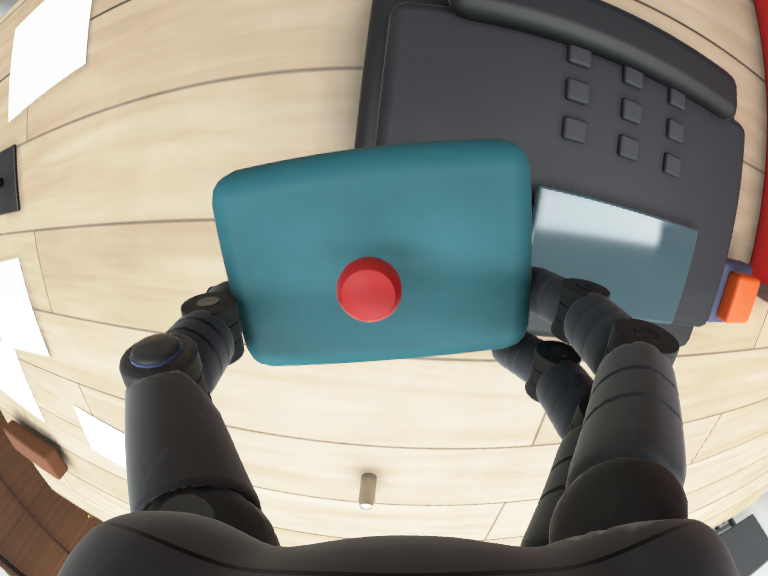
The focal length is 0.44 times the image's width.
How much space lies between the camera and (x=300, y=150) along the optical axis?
28.0 cm

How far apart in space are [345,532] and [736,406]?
2.632ft

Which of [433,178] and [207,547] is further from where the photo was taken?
[433,178]

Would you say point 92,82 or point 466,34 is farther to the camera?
point 92,82

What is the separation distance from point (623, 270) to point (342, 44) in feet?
0.99

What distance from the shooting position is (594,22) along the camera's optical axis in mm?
151

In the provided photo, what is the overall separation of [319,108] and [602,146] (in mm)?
234

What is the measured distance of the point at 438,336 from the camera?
0.13 meters

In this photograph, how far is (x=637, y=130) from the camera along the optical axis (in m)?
0.19

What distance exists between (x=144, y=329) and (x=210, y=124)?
0.27 meters

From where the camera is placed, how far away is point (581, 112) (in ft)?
0.63

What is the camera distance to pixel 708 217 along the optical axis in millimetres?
202

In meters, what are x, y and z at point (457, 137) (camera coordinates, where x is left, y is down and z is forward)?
(-0.049, -0.101, 0.208)

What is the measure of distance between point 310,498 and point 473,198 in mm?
522

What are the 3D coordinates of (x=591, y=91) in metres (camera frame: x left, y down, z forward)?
(-0.151, -0.143, 0.185)

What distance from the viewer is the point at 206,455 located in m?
0.06

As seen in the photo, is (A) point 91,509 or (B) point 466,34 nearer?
(B) point 466,34

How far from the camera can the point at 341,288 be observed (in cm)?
9.9

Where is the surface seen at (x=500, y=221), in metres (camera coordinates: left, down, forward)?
(-0.043, -0.024, 0.117)

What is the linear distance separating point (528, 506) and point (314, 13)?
722 millimetres

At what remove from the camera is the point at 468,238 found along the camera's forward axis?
0.393 feet

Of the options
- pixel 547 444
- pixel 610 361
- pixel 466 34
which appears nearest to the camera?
pixel 610 361

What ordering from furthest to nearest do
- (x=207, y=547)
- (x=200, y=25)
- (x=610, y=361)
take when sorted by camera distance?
(x=200, y=25) > (x=610, y=361) > (x=207, y=547)
